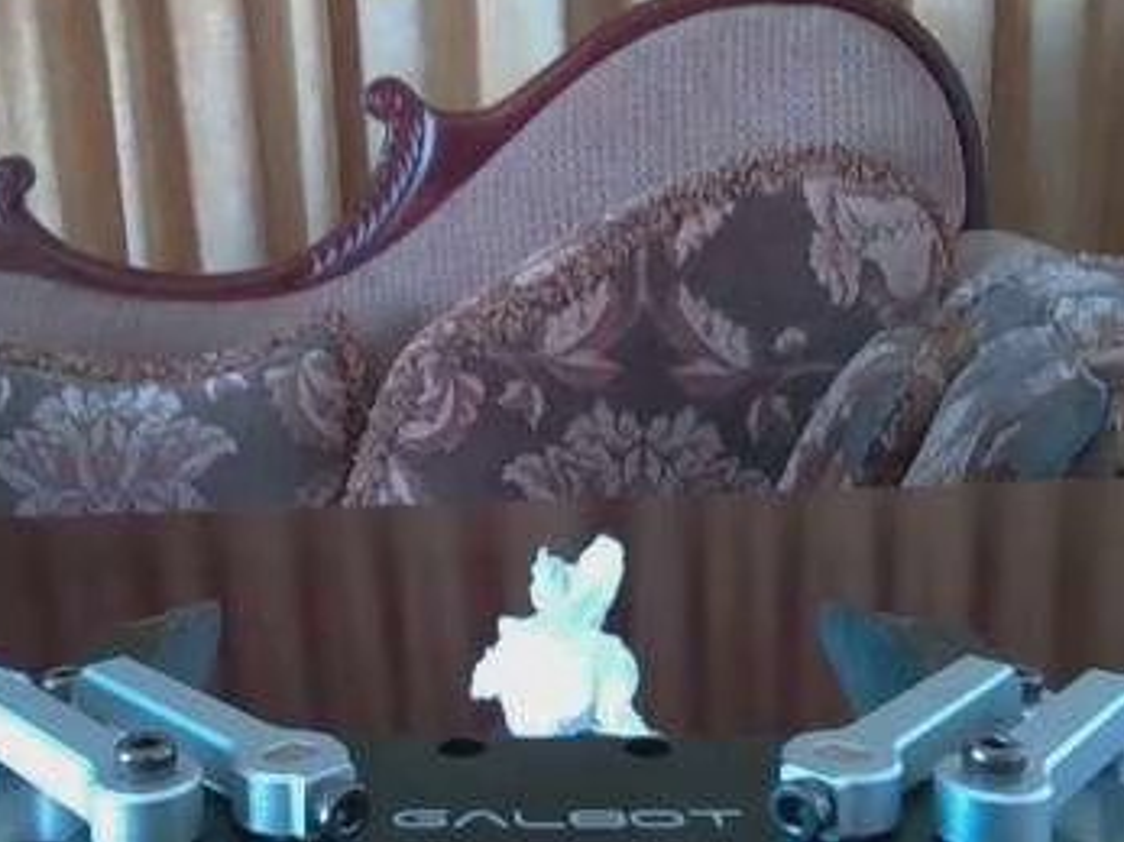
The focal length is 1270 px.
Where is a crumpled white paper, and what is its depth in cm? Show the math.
Location: (565, 646)
Edge pixels: (481, 659), (616, 637)
Size in pixels = sqrt((616 - 481)^2 + (659 - 637)^2) = 137 px
Actual size: about 4.7 cm
Distance = focal length * actual size / size in pixels = 1270 * 4.7 / 137 = 43.6 cm
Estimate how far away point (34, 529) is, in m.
0.636
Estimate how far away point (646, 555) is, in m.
0.562
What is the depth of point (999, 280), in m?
1.490
